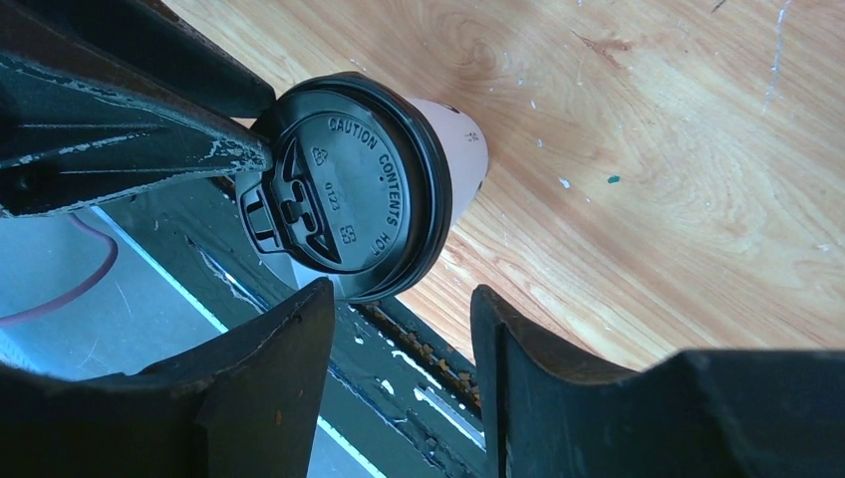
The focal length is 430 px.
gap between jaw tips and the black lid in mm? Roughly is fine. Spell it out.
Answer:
forty millimetres
